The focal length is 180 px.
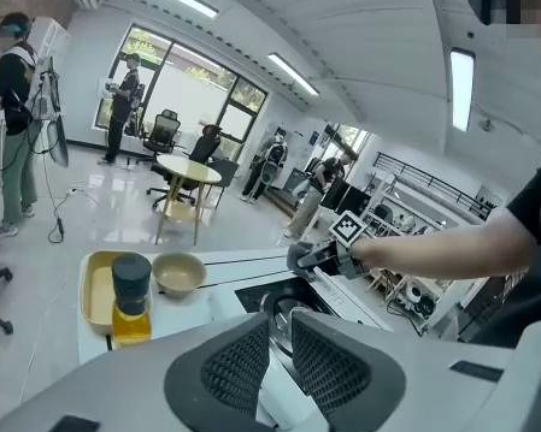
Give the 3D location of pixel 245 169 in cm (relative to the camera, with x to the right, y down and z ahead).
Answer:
(-69.7, -129.4, 492.2)

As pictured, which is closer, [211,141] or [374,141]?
[211,141]

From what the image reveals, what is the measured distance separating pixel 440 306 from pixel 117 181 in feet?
18.46

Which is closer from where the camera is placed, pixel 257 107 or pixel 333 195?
pixel 333 195

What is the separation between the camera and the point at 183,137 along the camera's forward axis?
13.302 ft

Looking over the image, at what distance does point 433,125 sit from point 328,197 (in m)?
2.48

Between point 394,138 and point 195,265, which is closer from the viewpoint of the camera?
point 195,265

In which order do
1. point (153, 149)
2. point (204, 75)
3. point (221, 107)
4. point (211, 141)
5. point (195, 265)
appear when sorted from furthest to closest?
point (221, 107), point (204, 75), point (153, 149), point (211, 141), point (195, 265)

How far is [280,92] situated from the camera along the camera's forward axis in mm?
4453

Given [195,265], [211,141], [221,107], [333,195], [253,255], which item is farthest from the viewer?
[221,107]

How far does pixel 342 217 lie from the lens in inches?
16.79

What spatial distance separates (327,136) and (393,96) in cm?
354.3

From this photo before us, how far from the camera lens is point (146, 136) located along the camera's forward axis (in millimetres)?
3341

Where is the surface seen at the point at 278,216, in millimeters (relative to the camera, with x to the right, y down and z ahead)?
(191, -1, 4129)

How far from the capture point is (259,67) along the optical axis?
12.548 feet

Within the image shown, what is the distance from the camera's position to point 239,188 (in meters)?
4.60

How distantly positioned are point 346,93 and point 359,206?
8.012 feet

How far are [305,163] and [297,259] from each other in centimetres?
581.7

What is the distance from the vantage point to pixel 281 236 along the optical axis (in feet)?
10.28

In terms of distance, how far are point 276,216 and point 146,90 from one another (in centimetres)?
403.0

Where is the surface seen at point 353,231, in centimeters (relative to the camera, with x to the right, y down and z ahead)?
(19.9, 3.6, 40.8)

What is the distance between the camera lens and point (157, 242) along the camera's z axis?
1585 millimetres

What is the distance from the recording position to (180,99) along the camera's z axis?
361.1cm
